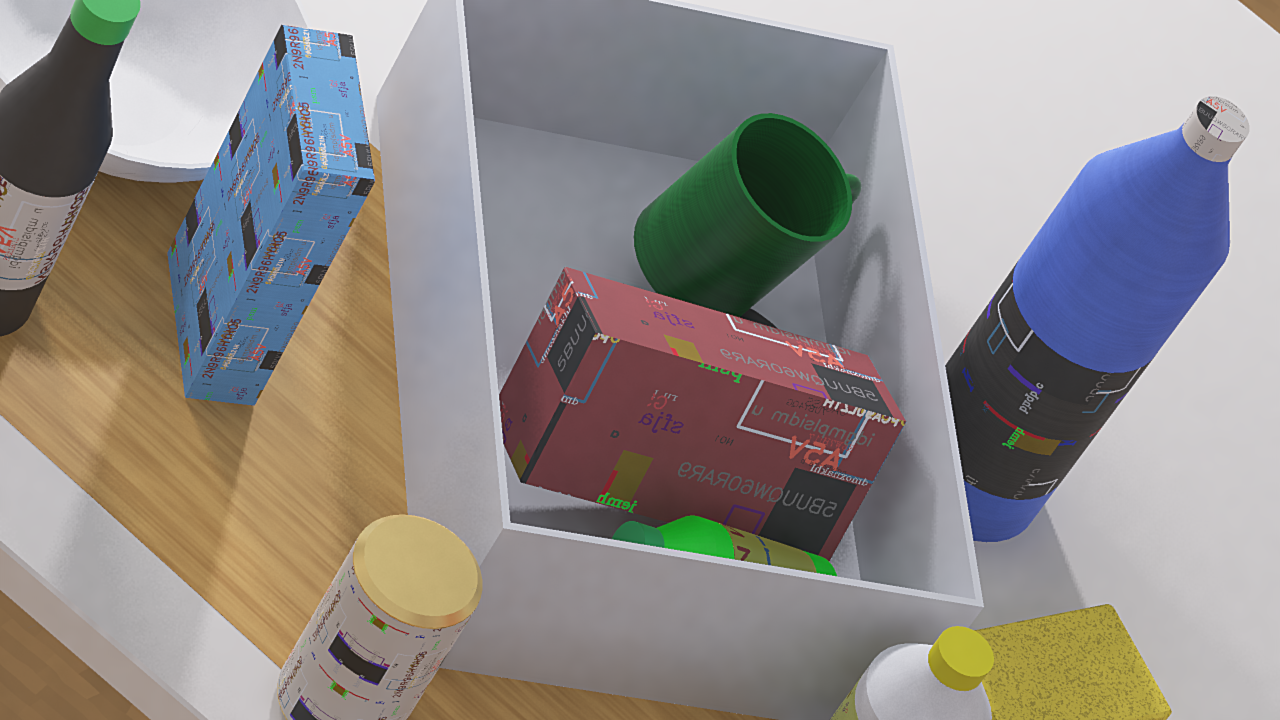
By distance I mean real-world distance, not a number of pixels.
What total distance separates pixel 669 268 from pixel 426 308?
0.147 meters

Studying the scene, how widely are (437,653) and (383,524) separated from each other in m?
0.067

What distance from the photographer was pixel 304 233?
247.8 cm

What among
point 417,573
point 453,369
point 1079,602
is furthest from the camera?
point 1079,602

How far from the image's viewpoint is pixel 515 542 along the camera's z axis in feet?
8.035

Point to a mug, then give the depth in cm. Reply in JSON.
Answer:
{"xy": [745, 216], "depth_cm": 263.5}

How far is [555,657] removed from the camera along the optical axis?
2530mm

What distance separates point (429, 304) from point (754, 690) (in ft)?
0.862

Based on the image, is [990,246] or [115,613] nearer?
[115,613]

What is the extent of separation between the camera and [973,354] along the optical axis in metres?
2.661

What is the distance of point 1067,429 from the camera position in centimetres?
265.3

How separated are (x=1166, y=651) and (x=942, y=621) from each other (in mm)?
237

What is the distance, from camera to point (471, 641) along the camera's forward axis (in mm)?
2512

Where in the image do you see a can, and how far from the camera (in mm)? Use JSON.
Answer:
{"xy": [382, 624], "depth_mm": 2388}

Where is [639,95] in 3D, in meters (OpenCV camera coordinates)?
(0.000, -0.146, 2.770)

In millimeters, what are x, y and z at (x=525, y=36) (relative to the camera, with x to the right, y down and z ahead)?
(-62, -176, 2723)

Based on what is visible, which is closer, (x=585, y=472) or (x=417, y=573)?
(x=417, y=573)

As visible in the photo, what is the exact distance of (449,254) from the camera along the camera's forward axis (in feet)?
8.495

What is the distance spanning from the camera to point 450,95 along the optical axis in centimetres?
263.3
